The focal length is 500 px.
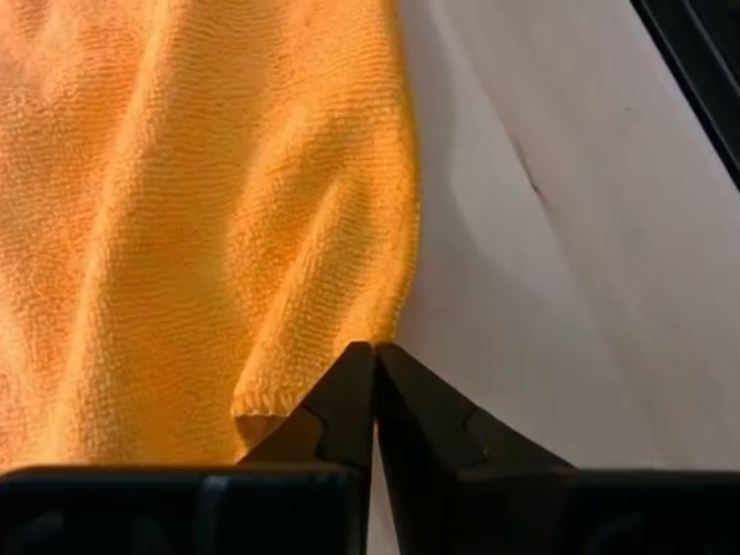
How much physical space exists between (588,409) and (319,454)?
10.3 centimetres

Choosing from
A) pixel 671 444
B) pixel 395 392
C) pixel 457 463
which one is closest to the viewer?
pixel 457 463

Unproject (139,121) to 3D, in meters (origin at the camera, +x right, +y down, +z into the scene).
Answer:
(-0.067, -0.045, 0.140)

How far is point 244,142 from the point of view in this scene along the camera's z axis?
147 mm

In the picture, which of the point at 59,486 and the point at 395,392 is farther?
the point at 395,392

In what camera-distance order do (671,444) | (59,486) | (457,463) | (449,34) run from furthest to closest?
(449,34)
(671,444)
(457,463)
(59,486)

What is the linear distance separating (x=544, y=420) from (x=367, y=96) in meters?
0.103

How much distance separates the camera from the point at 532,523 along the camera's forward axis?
41mm

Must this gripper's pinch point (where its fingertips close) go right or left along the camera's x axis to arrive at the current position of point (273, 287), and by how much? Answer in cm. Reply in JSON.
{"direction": "left", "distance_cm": 3.0}

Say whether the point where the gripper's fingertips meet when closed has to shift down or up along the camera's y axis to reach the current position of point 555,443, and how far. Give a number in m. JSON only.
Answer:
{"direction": "down", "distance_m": 0.025}

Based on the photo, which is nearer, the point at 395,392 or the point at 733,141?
the point at 395,392

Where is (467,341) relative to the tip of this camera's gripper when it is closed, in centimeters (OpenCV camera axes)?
(2.5, -0.2, 3.3)

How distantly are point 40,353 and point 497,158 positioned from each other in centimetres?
14.8

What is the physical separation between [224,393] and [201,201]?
56 millimetres

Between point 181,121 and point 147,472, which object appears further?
point 181,121

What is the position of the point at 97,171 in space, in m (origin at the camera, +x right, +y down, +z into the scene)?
(-0.086, -0.033, 0.151)

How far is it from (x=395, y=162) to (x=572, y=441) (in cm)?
9.0

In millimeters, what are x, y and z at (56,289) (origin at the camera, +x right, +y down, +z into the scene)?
(-95, 3, 144)

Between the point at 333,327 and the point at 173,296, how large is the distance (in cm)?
4.7

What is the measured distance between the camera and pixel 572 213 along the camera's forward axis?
148 mm

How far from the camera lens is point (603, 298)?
5.67 inches

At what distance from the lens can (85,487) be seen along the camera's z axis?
0.033 m

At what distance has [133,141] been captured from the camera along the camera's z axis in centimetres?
13.9

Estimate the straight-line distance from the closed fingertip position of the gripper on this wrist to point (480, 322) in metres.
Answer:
0.044

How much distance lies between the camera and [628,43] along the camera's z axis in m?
0.156

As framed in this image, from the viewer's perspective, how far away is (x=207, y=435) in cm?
13.3

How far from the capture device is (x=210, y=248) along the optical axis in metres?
0.141
